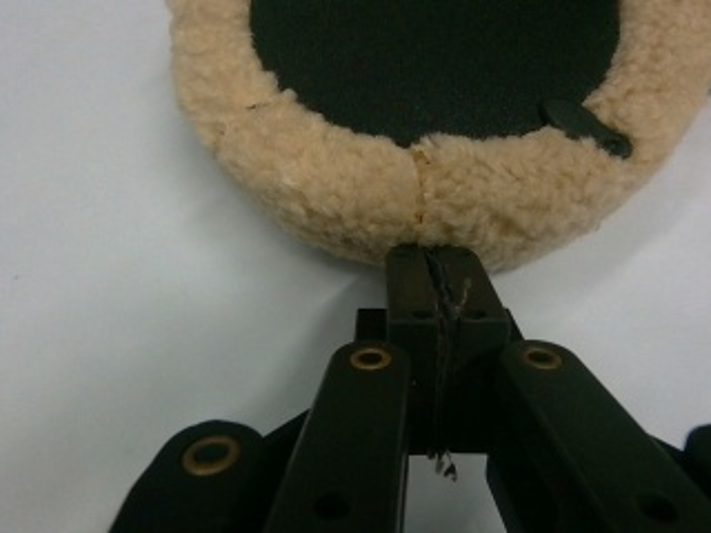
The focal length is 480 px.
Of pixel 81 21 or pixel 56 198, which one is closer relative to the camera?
pixel 56 198

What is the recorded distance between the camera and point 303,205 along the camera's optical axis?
0.297 feet

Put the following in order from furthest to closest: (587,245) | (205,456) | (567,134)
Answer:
(587,245) → (567,134) → (205,456)

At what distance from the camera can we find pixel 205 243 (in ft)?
0.406

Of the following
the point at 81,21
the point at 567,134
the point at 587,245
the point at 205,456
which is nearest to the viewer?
the point at 205,456

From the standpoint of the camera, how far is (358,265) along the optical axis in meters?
0.114

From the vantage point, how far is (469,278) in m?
0.082

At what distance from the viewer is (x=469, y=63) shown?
0.323ft

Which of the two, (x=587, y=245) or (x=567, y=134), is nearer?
(x=567, y=134)

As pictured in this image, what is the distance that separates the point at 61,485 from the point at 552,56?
135mm

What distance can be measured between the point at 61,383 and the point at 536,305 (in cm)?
11.0

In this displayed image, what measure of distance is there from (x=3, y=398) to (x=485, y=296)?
0.354 ft

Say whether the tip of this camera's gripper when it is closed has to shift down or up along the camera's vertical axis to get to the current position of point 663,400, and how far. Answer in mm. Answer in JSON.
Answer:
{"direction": "down", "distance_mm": 27}

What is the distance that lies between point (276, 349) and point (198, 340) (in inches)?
0.72

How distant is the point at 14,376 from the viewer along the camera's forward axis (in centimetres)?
11.3

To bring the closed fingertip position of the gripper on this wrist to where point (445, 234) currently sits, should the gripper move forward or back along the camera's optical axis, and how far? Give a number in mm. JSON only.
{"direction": "back", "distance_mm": 21}

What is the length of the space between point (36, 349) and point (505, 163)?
0.367 ft

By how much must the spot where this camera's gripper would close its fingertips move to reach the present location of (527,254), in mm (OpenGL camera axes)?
(18, 5, 16)

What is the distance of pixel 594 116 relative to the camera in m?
0.090

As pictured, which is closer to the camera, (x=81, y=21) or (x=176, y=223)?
(x=176, y=223)

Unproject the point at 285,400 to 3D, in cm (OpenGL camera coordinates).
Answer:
(-1.5, -2.9, -10.6)

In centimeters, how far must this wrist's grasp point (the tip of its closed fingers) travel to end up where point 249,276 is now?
4.2

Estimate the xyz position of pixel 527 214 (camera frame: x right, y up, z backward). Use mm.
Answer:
(32, 10, -87)

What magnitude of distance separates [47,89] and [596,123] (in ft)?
0.502

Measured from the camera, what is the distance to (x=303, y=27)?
0.105 metres

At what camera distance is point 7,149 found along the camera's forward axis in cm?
14.1

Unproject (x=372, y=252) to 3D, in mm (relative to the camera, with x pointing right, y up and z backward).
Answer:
(3, 3, -96)
